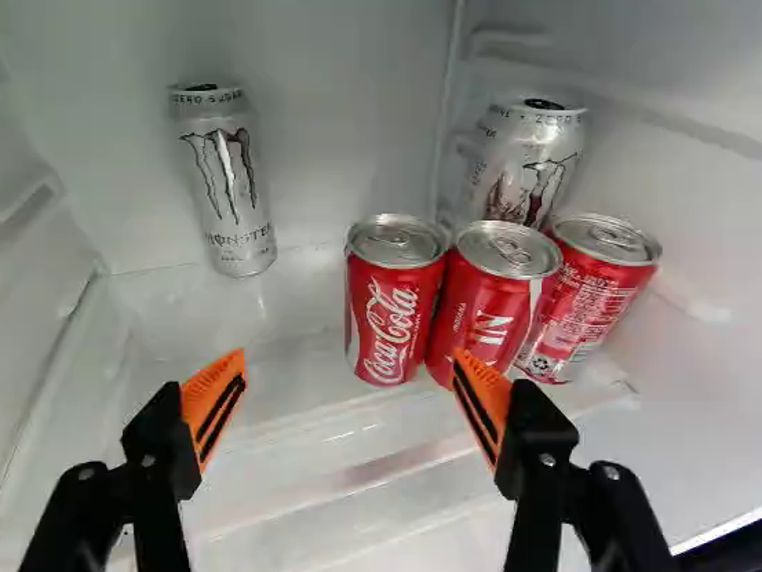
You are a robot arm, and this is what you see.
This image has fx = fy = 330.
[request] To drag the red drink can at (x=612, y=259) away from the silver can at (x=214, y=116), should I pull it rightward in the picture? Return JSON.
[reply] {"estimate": "yes"}
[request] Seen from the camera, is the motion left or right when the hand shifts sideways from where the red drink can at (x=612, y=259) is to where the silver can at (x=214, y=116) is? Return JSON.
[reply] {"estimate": "left"}
